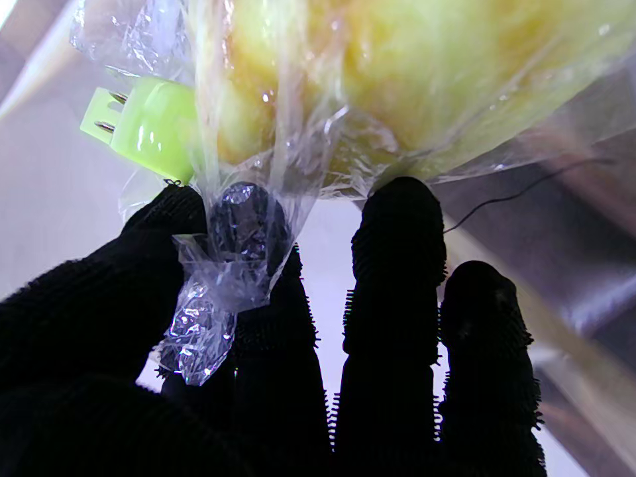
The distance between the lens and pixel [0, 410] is 4.3 centimetres.
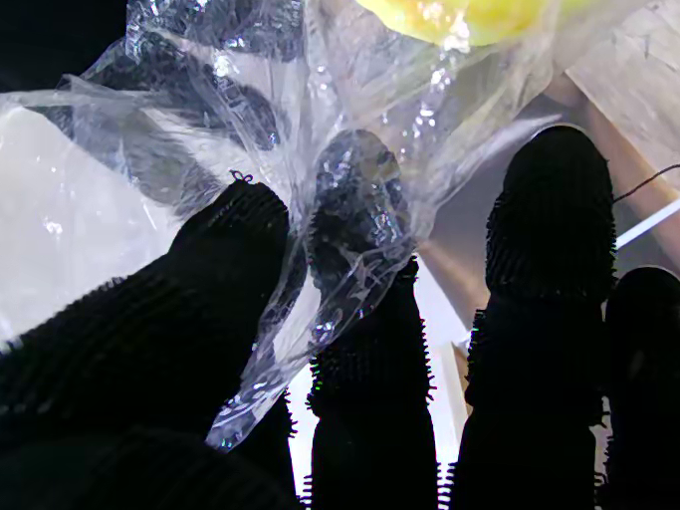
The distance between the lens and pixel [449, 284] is 51.6 centimetres.
